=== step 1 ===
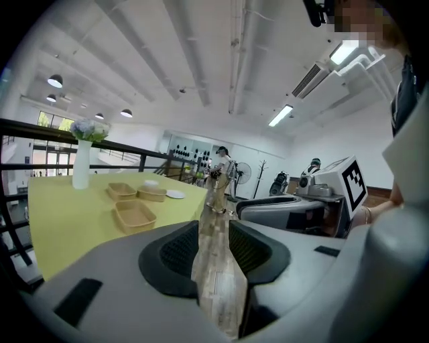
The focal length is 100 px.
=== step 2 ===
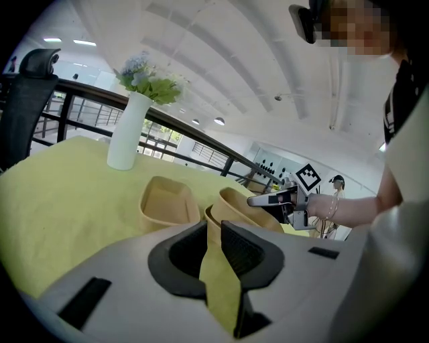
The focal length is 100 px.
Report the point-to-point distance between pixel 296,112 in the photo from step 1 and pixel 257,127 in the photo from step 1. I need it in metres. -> Around 1.68 m, point to point.
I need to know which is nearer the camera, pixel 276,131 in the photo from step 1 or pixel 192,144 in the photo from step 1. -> pixel 276,131 in the photo from step 1
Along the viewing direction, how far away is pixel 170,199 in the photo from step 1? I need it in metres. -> It's 0.59 m away.
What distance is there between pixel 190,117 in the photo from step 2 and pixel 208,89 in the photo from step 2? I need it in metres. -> Around 2.28 m.
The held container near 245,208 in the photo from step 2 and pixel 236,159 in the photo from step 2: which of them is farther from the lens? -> Pixel 236,159 in the photo from step 2 is further.
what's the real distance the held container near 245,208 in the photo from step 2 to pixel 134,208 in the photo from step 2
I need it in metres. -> About 0.26 m, straight-line.
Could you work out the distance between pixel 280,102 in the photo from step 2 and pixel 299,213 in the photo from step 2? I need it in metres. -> I'd say 4.15 m.
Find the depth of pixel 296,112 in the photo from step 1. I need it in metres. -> Around 2.37 m.
